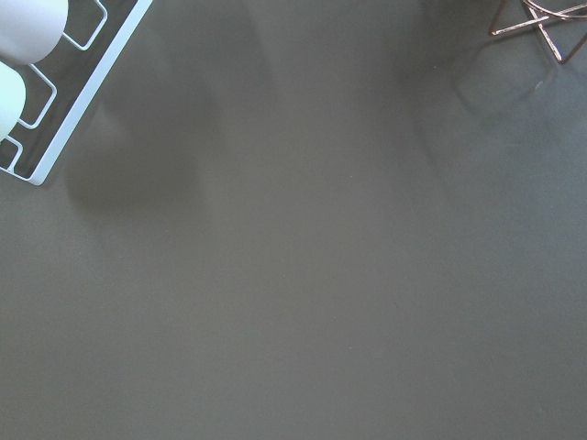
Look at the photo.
[INFO] camera-to-point at 149,309 distance (m): 0.336
[INFO] range to the point at 160,335 (m): 0.330
[INFO] the point at 332,184 depth (from camera) (m): 0.342
